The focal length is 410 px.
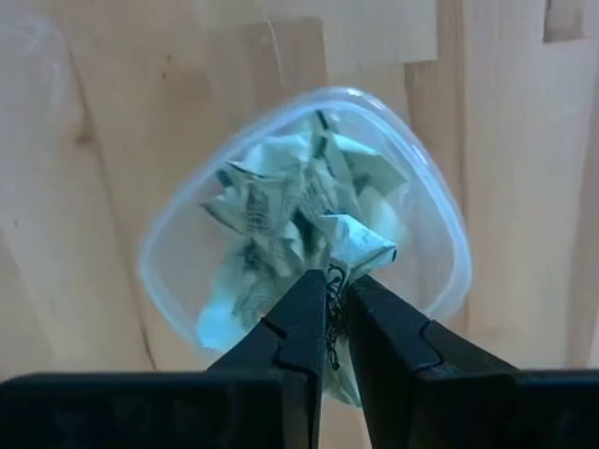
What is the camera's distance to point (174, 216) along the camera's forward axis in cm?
16.2

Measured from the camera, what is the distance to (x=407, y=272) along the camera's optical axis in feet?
0.60

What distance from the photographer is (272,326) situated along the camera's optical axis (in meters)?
0.07

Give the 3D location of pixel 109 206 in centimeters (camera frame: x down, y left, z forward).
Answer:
(-0.7, 7.4, 15.8)

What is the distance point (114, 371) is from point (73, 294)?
0.04m

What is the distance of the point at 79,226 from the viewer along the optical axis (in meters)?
0.16

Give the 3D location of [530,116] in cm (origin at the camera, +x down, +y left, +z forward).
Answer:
(-4.5, -9.6, 16.6)

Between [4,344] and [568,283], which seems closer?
[4,344]

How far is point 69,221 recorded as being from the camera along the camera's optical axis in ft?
0.52

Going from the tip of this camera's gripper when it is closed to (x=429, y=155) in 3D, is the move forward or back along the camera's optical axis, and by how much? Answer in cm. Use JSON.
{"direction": "forward", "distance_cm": 5.8}

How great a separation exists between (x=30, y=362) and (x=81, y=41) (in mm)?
136

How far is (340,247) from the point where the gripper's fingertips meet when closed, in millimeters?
15

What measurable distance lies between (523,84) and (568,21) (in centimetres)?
2.7

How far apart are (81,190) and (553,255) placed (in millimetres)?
209

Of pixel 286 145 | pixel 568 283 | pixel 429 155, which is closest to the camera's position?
pixel 286 145

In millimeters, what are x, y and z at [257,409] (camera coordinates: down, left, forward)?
(16, 4, 35)

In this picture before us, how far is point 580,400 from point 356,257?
0.08 m

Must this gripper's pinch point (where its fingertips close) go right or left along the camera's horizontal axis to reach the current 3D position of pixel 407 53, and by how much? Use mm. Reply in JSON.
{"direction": "right", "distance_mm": 29}

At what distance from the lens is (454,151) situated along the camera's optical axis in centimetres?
16.8

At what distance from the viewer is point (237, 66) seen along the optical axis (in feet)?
0.48

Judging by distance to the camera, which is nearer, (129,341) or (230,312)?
(230,312)

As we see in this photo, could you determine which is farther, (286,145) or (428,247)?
(428,247)

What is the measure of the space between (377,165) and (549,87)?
0.10 metres

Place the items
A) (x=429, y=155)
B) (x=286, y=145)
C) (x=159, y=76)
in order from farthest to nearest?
(x=429, y=155), (x=159, y=76), (x=286, y=145)

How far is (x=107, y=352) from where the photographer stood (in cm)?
18.1

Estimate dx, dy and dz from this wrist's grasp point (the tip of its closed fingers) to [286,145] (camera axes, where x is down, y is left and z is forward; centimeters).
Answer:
(-4.2, 1.6, 1.1)

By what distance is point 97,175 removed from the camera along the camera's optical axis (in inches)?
6.05
